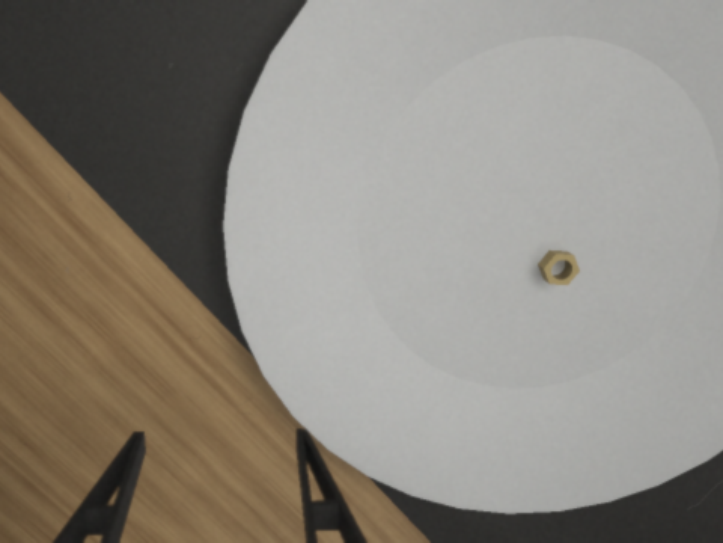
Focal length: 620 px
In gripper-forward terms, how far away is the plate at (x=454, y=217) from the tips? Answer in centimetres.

Estimated 10.5 centimetres.

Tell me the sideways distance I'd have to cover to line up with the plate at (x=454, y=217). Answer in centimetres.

Close to 9.0 centimetres to the right.

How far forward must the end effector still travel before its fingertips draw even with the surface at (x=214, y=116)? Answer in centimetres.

Around 11.4 centimetres forward.

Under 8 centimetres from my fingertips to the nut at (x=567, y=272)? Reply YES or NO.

NO

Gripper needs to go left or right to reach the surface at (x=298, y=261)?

For the surface at (x=298, y=261), it's right.

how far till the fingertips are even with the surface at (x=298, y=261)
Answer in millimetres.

The surface at (x=298, y=261) is 100 millimetres ahead.

